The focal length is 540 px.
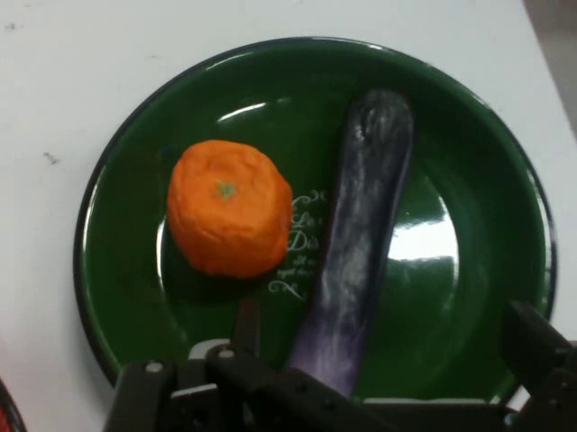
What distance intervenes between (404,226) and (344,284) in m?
0.065

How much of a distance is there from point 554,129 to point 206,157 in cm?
19.8

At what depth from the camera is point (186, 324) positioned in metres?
0.266

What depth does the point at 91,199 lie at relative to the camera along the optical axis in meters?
0.258

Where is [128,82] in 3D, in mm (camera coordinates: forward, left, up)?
(325, 95, 79)

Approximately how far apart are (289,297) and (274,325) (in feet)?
0.051

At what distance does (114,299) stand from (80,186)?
3.19 inches

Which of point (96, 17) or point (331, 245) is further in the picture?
point (96, 17)

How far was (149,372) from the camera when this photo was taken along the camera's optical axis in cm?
11.9

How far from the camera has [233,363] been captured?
123mm

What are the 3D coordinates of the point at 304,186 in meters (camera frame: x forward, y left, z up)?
(0.295, -0.008, 0.016)

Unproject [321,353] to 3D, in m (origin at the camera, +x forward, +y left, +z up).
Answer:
(0.230, -0.014, -0.058)

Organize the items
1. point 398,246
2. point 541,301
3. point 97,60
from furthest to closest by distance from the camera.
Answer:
point 97,60 → point 398,246 → point 541,301

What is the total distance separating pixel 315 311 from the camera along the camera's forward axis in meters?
0.239

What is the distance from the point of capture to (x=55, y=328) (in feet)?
0.884

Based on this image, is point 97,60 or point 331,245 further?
point 97,60

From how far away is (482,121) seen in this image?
0.279 metres

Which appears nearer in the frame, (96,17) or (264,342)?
(264,342)

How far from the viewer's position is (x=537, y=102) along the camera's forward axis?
31.8 cm

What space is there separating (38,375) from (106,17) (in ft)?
0.710

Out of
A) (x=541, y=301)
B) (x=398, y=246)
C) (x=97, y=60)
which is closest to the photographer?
(x=541, y=301)

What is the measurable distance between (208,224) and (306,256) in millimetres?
60

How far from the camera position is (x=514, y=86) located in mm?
322
